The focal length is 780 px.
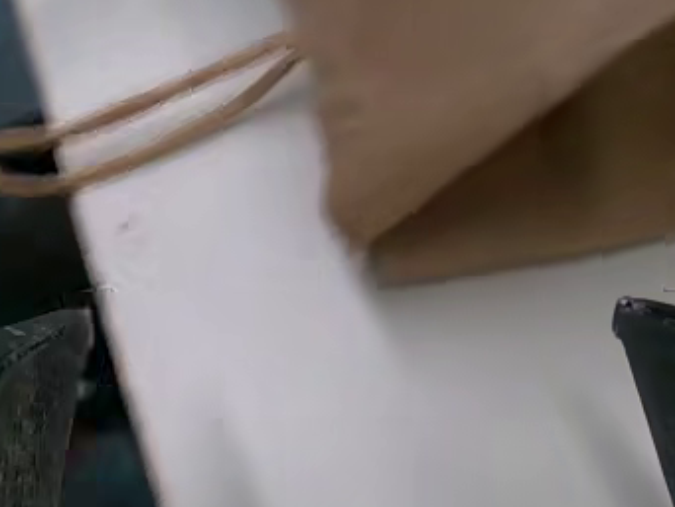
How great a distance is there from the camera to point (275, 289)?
17.2cm

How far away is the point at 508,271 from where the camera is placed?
0.16 m

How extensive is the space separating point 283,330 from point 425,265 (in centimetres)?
3.3

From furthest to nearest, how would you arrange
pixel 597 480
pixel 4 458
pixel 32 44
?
pixel 32 44
pixel 597 480
pixel 4 458

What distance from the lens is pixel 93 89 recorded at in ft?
0.66

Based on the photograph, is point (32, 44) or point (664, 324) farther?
point (32, 44)

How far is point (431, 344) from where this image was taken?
0.16m

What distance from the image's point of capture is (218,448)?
0.515 feet

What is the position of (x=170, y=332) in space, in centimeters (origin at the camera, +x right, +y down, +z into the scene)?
(-3.7, 1.7, 17.0)

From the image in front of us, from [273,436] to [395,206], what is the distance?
2.10 inches

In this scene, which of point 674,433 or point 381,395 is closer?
point 674,433

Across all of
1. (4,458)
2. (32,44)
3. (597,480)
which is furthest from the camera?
(32,44)

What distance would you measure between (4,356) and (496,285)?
0.354ft

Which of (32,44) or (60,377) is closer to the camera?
(60,377)

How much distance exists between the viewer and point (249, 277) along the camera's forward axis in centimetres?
17.4

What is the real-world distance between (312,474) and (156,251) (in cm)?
6.3

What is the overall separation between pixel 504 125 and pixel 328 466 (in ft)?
0.24

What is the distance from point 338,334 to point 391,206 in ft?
0.12

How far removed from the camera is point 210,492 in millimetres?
154

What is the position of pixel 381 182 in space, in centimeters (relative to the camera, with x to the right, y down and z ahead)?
(0.8, -1.3, 14.0)

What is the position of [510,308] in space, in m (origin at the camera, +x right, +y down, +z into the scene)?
(0.035, 0.011, 0.160)

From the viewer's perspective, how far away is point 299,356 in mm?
164

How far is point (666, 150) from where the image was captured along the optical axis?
15.6 cm
